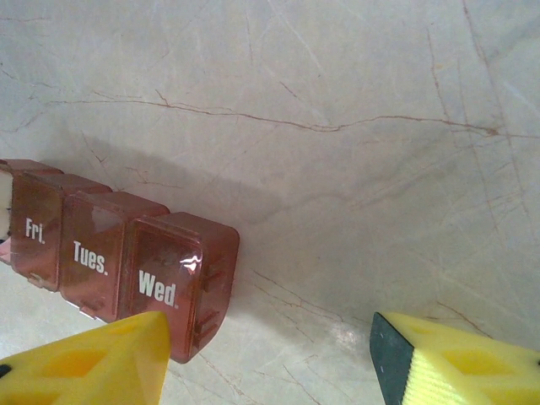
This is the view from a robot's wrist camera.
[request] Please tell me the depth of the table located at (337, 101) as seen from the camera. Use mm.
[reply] The depth of the table located at (337, 101) is 90 mm.
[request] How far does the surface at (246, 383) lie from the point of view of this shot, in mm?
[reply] The range from the camera to the surface at (246, 383) is 114 mm.
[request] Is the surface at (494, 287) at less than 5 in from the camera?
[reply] yep
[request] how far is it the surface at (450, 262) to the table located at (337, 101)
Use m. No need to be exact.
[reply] The surface at (450, 262) and the table located at (337, 101) sit about 0.05 m from each other.
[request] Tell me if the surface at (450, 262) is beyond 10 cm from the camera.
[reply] nope
